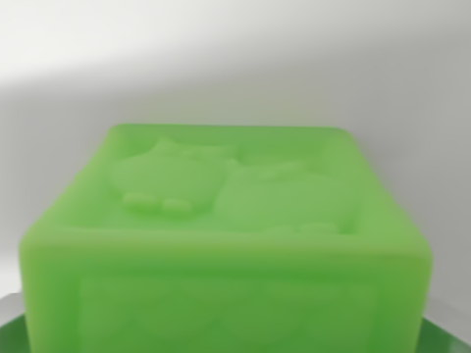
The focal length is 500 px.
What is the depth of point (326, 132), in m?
0.11
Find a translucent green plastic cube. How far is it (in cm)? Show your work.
Pixel: (202, 246)
Edges: (21, 246), (427, 246)
Apparent size = 427 - 21 = 406 px
Actual size ≈ 5.8 cm
Distance = focal length * actual size / apparent size = 500 * 5.8 / 406 = 7.1 cm
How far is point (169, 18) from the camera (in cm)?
10.7
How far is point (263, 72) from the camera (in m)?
0.11
